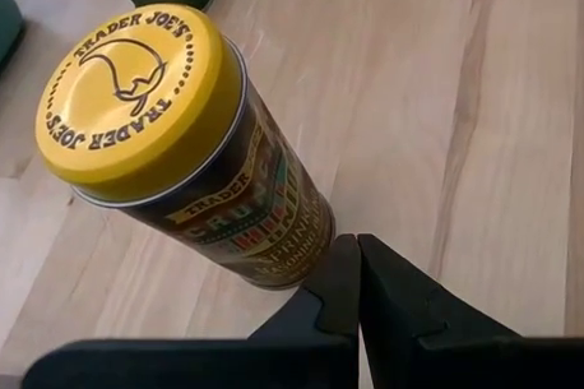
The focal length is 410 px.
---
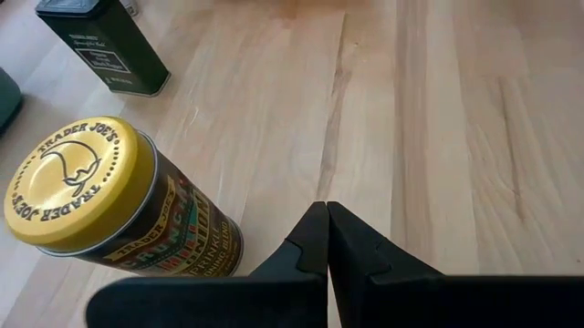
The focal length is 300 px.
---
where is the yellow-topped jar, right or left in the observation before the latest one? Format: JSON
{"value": "left"}
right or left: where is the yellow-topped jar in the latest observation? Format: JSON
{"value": "left"}
